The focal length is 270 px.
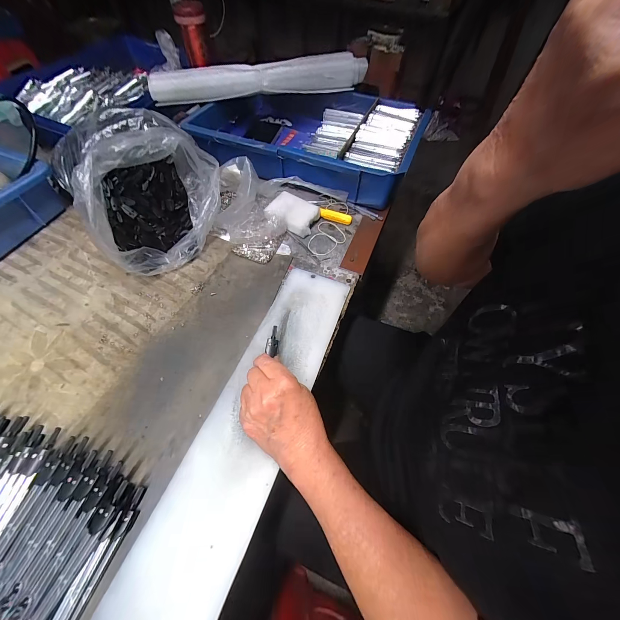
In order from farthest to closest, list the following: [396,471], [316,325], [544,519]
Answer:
1. [316,325]
2. [396,471]
3. [544,519]

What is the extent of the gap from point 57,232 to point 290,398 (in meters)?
0.481

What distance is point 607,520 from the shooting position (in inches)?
4.81

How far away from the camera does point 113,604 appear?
214mm

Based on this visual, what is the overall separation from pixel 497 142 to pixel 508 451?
0.186 meters

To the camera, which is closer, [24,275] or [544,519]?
[544,519]

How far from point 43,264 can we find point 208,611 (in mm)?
484

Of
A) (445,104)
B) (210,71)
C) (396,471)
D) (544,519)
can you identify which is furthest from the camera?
(445,104)

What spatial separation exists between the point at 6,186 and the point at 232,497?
0.511m

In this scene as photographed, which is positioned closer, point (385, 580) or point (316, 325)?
point (385, 580)

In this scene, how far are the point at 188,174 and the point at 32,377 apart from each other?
13.44 inches

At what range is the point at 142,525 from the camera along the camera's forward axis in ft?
0.801

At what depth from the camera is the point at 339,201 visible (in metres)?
0.491

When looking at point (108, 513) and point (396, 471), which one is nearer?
point (108, 513)

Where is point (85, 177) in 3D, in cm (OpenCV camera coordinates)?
(-22.3, -13.2, 26.4)

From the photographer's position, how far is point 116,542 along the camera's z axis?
0.237 m

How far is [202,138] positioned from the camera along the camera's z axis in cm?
48.1

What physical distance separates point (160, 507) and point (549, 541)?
0.971ft

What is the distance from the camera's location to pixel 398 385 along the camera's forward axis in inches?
13.57

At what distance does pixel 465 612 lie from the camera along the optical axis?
185mm

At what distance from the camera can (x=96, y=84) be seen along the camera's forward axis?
0.549 meters

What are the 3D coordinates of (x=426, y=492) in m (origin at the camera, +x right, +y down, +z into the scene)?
(0.098, 0.153, 0.223)

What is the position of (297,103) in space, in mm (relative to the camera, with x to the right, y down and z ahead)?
(-28, -446, 576)
